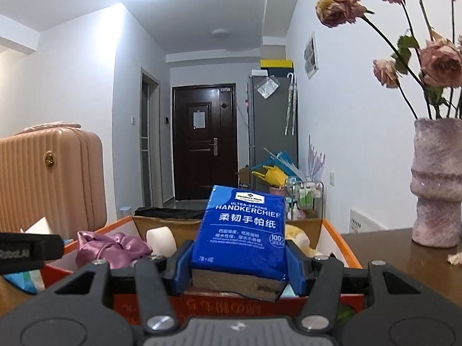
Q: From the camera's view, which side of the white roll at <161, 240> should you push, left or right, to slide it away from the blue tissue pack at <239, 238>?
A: right
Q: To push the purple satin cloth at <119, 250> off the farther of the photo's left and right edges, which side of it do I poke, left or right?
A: left
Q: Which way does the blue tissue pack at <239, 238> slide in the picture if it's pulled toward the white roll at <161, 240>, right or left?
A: left
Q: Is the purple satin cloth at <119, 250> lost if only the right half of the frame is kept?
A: yes
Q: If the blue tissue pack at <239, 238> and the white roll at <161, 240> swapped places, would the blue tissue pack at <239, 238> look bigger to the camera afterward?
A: no
